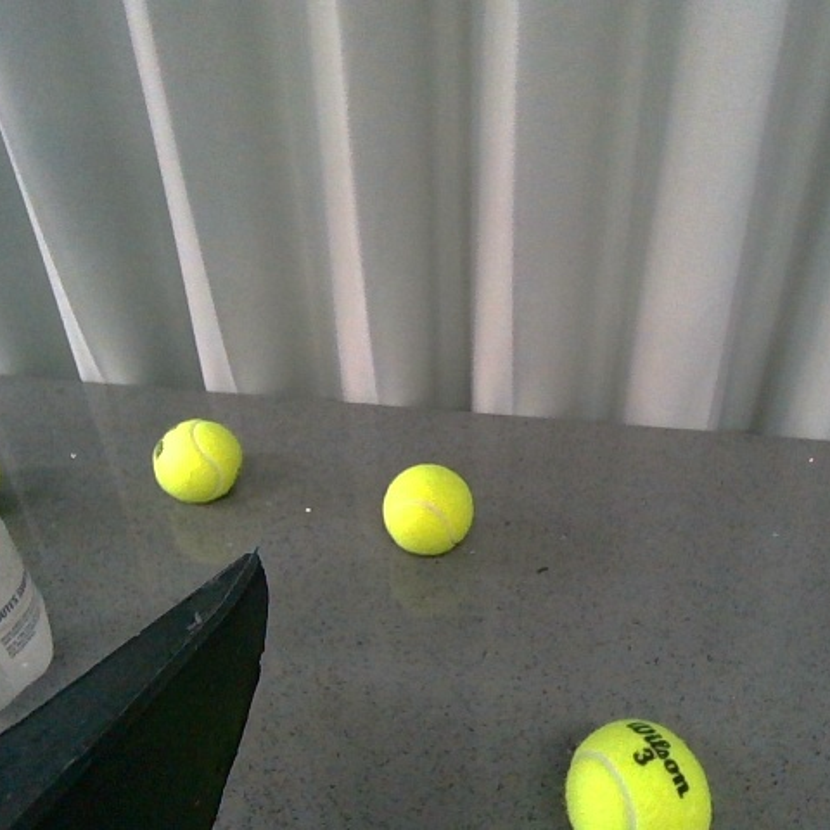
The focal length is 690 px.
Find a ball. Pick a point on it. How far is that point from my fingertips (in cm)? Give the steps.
Where the fingertips would meet: pixel (540, 578), depth ≈ 10.0 cm
Ball: pixel (633, 778), depth ≈ 30.5 cm
Ahead = object depth - fingertip depth = 30.5 - 10.0 = 20.5 cm
Right of the fingertips ≈ 5.8 cm
Down from the fingertips ≈ 13.6 cm
Straight-line distance = sqrt(ahead^2 + right^2 + down^2) = sqrt(20.5^2 + 5.8^2 + 13.6^2) = 25.3 cm
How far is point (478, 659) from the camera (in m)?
0.440
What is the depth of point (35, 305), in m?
0.727
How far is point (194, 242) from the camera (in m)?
0.645
